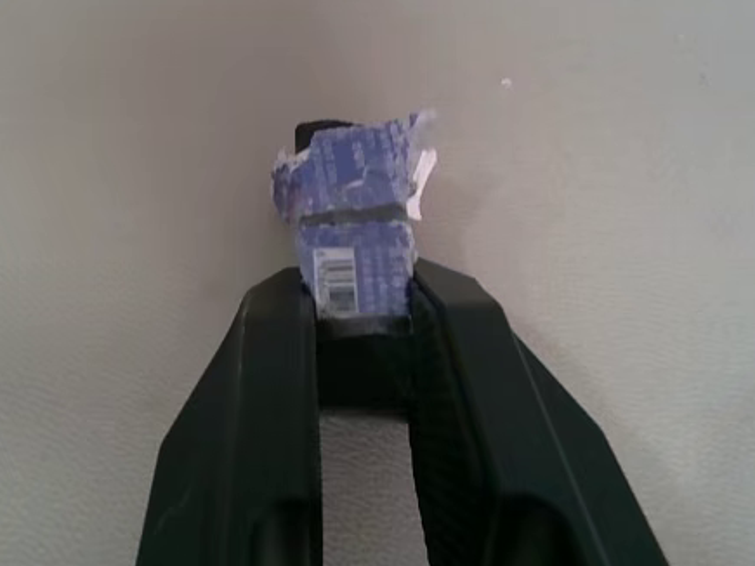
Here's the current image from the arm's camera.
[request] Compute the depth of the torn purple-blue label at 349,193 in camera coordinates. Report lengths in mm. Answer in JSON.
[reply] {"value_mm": 93}
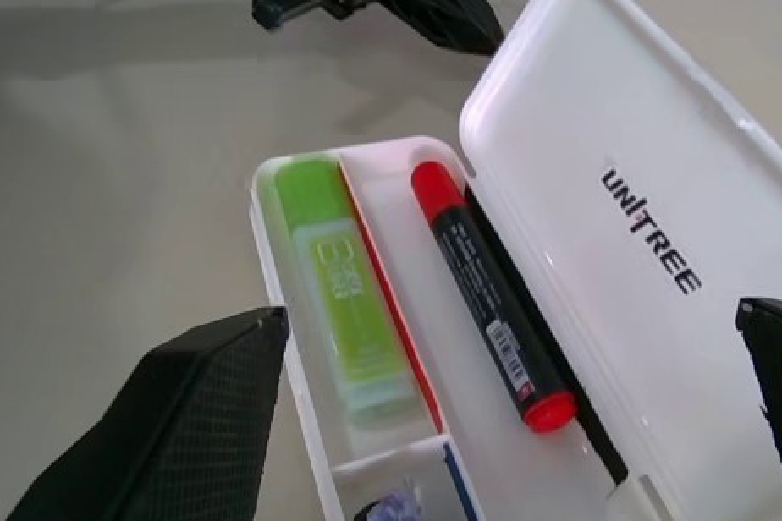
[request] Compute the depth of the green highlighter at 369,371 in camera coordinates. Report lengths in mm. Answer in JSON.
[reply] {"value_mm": 213}
